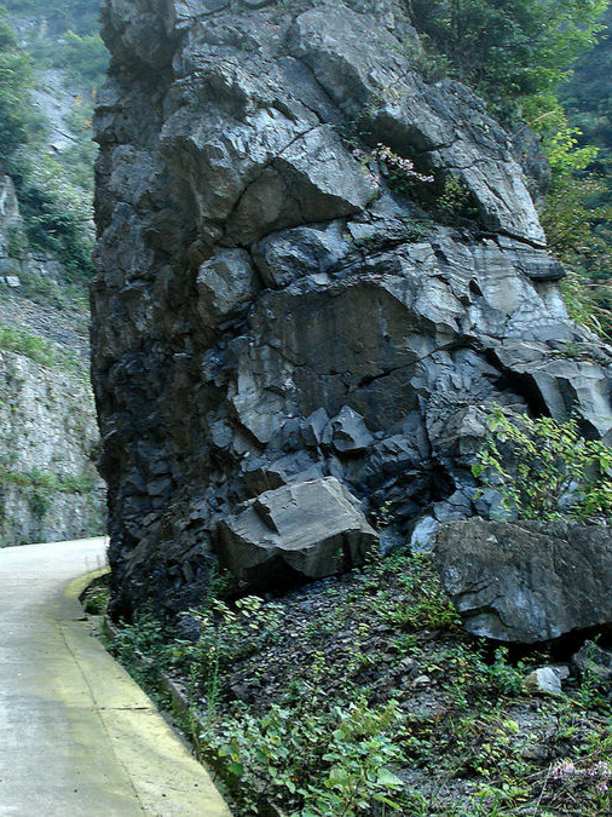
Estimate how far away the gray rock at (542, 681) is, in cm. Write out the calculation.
Endpoints: (523, 681), (561, 681)
Physical size ≈ 22.2 cm
Size in pixels = 561 - 523 = 38 px
Focal length ≈ 740 px
Depth = focal length * physical size / size in pixels = 740 * 22.2 / 38 = 432.3 cm
